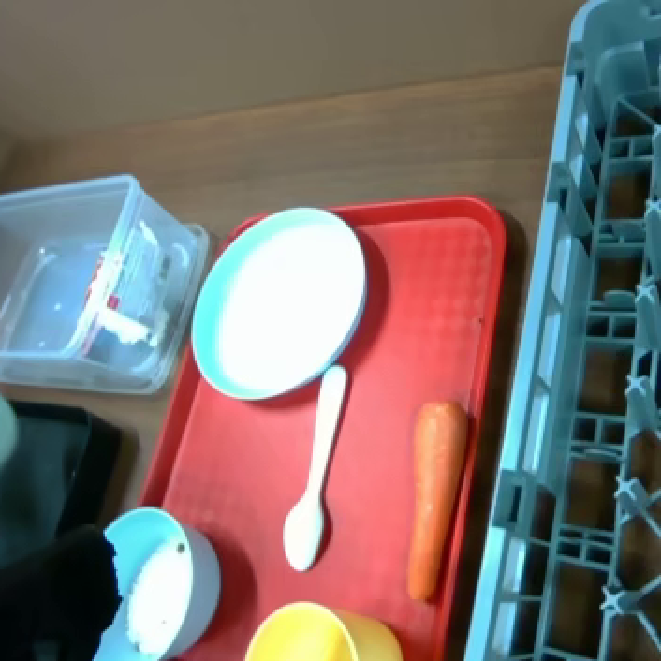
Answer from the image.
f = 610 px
What direction, left or right, puts the gripper in line with the bowl at column 313, row 639?
Options: left | right
Answer: left
on the wrist cam picture how far up or down is the bowl at column 313, row 639 from where the fingers aim
Options: 0.246 m down | 0.246 m up
Answer: 0.246 m down
Please report the left/right offset of the orange carrot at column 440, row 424 from the gripper.
Options: 0.025 m to the left | 0.025 m to the right
Answer: 0.025 m to the right
How far ahead, along the approach direction, is the bowl at column 313, row 639 from the gripper fingers?
Options: 0.333 m | 0.182 m | 0.608 m
Answer: 0.182 m
Guess how far the orange carrot is from the lens.
Options: 0.196 m | 0.409 m | 0.854 m | 0.094 m
Answer: 0.409 m
